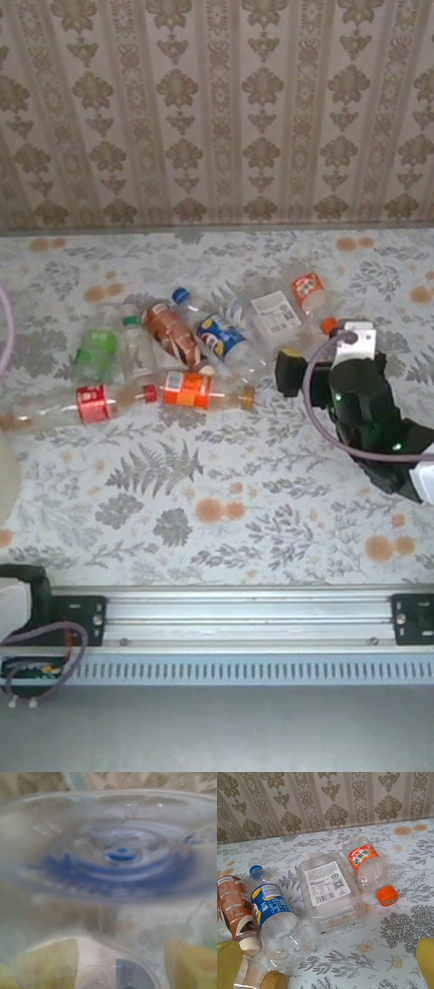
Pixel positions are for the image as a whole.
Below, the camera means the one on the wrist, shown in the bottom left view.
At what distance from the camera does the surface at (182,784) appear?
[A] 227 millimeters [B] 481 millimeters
B
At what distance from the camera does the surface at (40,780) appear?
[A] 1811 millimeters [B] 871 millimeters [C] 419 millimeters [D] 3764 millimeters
C
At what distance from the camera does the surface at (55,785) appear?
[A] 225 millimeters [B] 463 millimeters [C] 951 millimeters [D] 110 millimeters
B
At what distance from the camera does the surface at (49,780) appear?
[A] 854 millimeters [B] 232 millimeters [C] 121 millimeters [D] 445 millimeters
D
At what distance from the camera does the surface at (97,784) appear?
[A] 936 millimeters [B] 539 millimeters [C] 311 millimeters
B
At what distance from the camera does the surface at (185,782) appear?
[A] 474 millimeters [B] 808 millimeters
A
